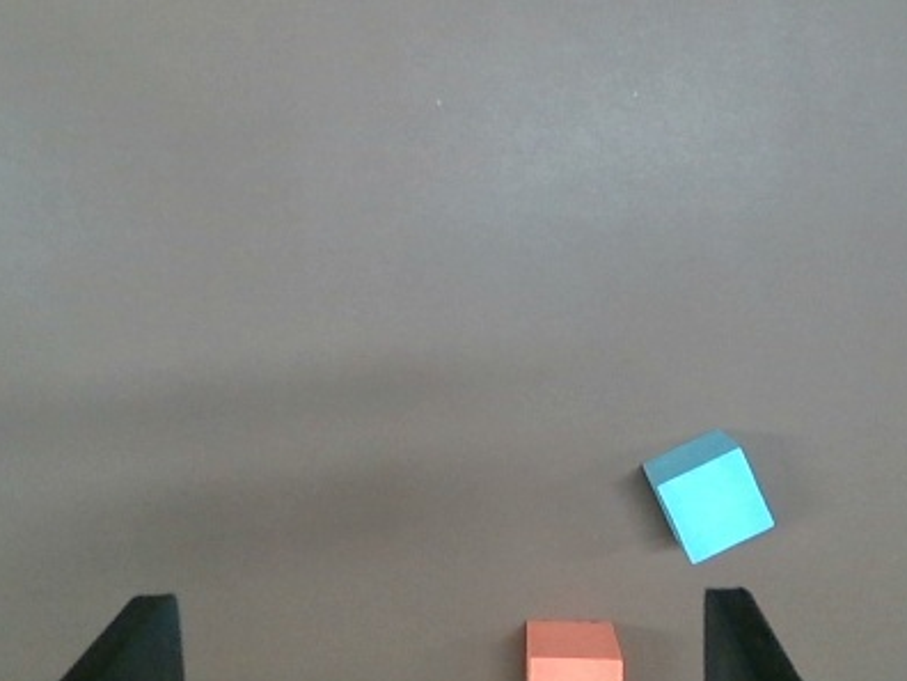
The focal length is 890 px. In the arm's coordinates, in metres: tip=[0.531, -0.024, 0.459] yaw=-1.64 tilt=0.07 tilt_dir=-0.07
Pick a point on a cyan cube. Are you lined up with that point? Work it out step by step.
Cyan cube: at (706, 482)
Going straight down, the gripper lands at: (484, 331)
Error right in the picture ≈ 0.145 m
Error up in the picture ≈ -0.096 m
Picture right, in the arm's axes = (cos(yaw), sin(yaw)) = (cos(-1.64), sin(-1.64)) = (-0.069, -0.998)
Picture up, in the arm's axes = (-sin(yaw), cos(yaw)) = (0.998, -0.069)
Move = error right × picture right + error up × picture up = 0.145 × (-0.069, -0.998) + (-0.096) × (0.998, -0.069) = (-0.106, -0.138) m
New position = tip + move = (0.531, -0.024) + (-0.106, -0.138) = (0.425, -0.162) m
Length of the move = √((-0.106)² + (-0.138)²) = 0.174 m
Lined up (within 0.02 m)? 0.174 ≥ 0.02, so no
